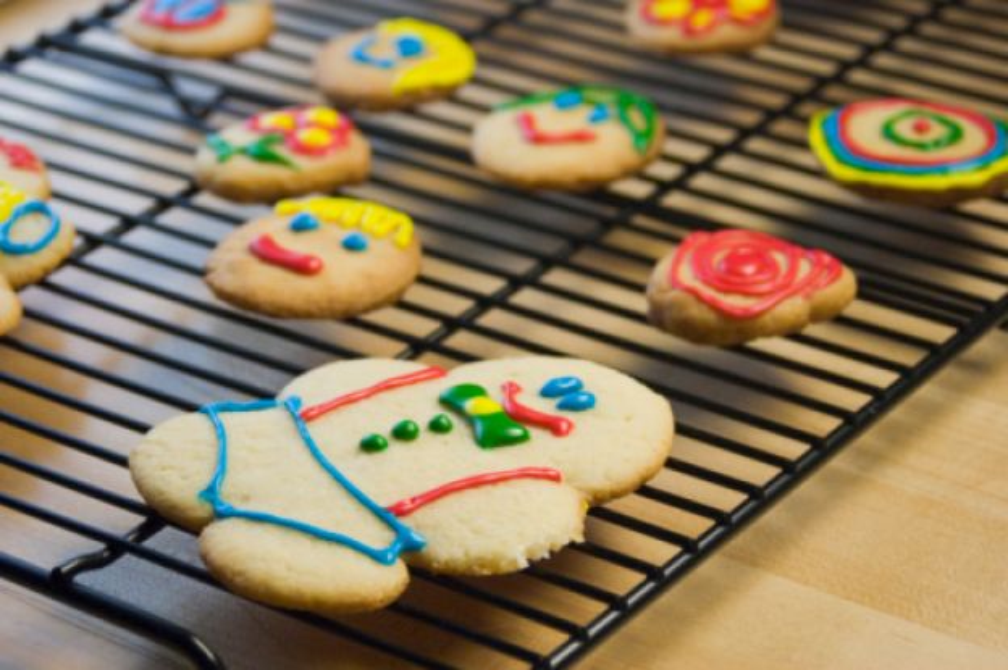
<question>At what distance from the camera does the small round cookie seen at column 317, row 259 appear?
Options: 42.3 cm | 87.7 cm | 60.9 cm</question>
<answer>60.9 cm</answer>
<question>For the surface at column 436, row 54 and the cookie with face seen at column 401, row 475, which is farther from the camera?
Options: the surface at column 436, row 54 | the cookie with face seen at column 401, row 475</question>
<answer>the surface at column 436, row 54</answer>
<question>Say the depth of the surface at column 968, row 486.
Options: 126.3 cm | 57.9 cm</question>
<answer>57.9 cm</answer>
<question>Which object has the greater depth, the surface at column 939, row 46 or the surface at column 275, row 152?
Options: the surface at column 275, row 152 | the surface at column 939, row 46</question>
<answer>the surface at column 939, row 46</answer>
